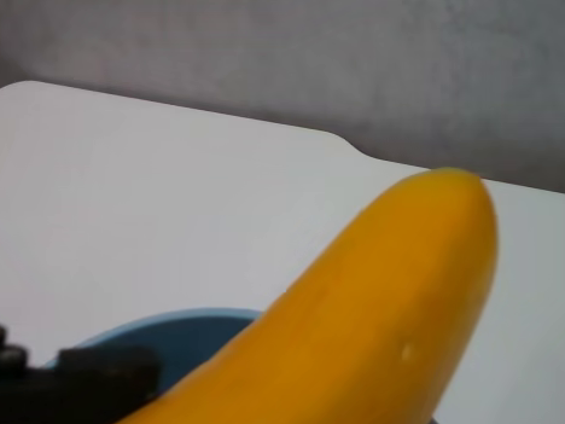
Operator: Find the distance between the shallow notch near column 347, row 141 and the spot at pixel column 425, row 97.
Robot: 3.1in
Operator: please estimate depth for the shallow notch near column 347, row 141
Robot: 23.8in
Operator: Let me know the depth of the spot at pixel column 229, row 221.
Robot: 21.2in
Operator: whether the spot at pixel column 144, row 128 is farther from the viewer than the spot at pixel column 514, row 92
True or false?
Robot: true
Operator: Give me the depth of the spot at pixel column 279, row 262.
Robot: 19.2in
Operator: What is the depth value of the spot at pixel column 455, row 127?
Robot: 21.8in
